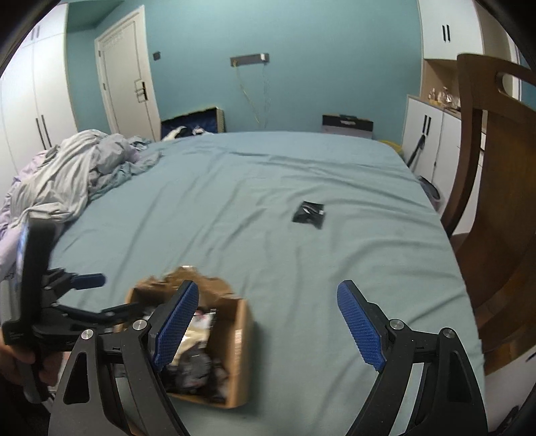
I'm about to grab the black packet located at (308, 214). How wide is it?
2.3 inches
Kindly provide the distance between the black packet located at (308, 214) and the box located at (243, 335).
11.3 inches
